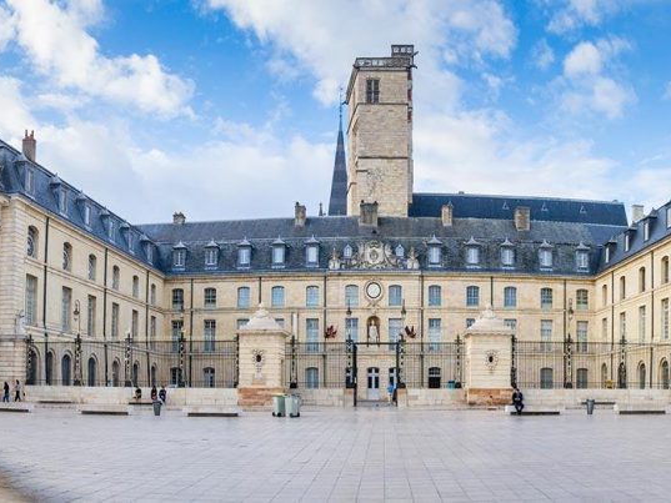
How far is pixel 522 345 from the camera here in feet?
196

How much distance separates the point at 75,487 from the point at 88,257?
39708 mm

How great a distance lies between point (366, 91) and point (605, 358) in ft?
87.7

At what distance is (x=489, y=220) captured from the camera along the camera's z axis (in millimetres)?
65727

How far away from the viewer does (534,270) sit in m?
62.0

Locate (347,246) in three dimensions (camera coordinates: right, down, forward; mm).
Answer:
(788, -314, 62076)

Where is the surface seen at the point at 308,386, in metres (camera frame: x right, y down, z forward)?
(-1.62, 8.00, 58.85)

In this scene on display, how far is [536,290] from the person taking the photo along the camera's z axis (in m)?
61.9

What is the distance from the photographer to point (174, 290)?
63.8 metres

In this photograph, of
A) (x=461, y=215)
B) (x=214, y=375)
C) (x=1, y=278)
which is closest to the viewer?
(x=1, y=278)

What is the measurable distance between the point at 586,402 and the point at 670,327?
676 inches

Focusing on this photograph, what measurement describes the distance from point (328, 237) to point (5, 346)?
25301 millimetres

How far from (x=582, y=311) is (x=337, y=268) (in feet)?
51.7

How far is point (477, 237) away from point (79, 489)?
52800 mm

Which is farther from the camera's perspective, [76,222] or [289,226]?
[289,226]

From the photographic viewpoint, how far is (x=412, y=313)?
6077 centimetres

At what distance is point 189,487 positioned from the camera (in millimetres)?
12680

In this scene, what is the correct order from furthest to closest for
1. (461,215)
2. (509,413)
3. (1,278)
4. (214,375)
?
(461,215)
(214,375)
(1,278)
(509,413)

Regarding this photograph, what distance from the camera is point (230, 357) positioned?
59996mm

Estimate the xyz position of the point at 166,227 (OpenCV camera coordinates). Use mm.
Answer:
(-11431, -1611, 67723)

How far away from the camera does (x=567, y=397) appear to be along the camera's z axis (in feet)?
122

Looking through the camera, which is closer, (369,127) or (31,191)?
(31,191)

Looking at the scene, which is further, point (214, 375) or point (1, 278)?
point (214, 375)
